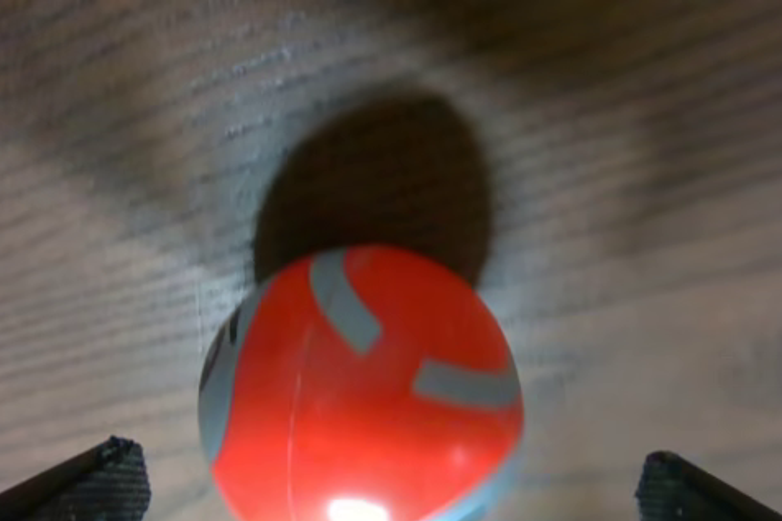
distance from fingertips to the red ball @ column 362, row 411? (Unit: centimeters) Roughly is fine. 2 centimeters.
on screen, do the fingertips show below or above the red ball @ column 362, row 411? Below.
